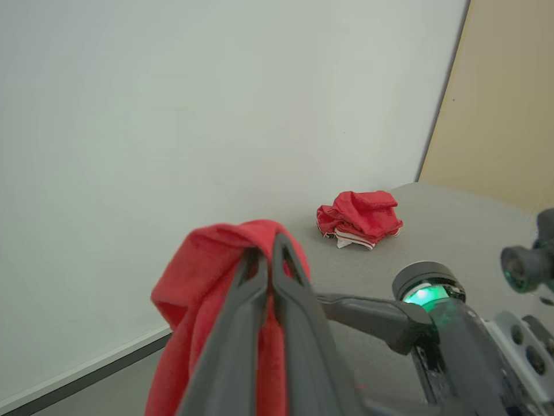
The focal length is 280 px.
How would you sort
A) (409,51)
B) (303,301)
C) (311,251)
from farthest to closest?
(409,51), (311,251), (303,301)

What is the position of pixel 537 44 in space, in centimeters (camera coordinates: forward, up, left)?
(116.1, 66.5, -106.0)

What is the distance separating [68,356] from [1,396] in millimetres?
128

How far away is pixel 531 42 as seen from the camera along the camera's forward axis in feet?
3.858

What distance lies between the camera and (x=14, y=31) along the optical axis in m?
0.369

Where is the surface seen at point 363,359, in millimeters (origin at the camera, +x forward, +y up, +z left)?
(466, -255, -145)

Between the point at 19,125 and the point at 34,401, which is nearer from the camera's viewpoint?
the point at 19,125

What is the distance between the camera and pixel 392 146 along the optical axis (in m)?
1.357

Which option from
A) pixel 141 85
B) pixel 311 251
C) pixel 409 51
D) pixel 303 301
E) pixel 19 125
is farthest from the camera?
pixel 409 51

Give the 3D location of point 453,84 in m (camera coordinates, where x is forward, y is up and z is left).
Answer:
(1.447, 0.617, -0.878)

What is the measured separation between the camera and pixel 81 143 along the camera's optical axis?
470mm

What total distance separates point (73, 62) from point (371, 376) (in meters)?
0.697

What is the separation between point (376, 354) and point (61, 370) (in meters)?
0.647

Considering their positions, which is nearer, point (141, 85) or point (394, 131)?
point (141, 85)

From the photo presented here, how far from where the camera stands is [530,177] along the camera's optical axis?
4.178 ft

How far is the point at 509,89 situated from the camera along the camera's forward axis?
1.275 m

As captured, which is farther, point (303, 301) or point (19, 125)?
point (19, 125)

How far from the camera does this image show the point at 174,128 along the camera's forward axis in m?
0.584

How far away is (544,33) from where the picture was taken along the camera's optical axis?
1123mm

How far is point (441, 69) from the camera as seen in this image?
57.69 inches

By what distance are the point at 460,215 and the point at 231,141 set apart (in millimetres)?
661

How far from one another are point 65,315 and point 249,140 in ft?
1.869

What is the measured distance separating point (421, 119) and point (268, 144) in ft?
3.610
